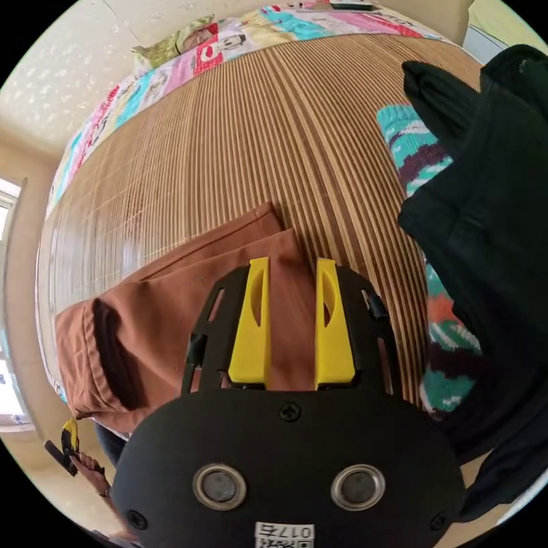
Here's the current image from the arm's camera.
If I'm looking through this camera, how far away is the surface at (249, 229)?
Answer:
23.5 cm
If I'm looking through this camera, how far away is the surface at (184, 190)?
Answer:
28.6 cm
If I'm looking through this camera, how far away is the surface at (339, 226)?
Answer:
21.4 cm
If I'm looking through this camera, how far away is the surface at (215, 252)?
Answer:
24.3 cm
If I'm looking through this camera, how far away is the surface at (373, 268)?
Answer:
19.7 cm
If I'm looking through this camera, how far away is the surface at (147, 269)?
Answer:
27.6 cm
